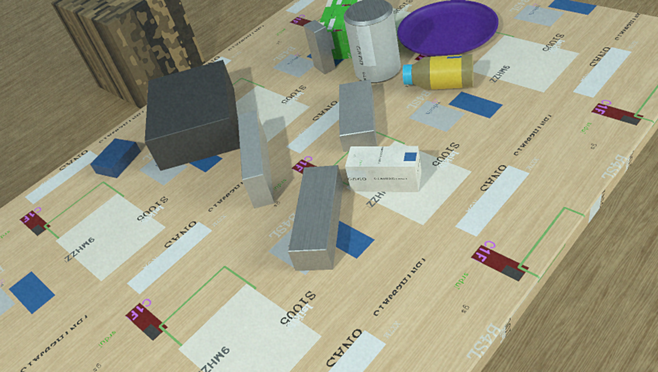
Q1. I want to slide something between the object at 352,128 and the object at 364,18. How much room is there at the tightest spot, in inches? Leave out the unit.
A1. 1.1

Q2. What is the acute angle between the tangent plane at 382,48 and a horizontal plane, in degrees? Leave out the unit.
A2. 90

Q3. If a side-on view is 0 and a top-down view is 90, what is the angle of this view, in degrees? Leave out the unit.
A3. 43

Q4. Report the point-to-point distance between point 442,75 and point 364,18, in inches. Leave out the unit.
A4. 5.6

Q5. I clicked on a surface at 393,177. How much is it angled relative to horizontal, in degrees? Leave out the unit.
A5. 90

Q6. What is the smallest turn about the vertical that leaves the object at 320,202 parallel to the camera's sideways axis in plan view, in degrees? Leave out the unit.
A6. 84

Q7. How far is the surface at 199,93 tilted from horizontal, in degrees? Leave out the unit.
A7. 0

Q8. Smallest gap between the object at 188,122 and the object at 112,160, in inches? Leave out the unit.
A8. 1.3

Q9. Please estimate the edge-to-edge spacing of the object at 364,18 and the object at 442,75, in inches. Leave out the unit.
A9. 0.9

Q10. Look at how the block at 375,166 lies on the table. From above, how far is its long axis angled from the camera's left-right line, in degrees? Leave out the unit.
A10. 12

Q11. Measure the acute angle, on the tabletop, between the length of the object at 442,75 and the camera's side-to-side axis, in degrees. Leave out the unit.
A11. 11

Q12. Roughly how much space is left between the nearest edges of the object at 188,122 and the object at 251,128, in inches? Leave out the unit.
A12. 0.4

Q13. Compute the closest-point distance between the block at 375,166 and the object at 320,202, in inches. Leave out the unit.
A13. 0.5

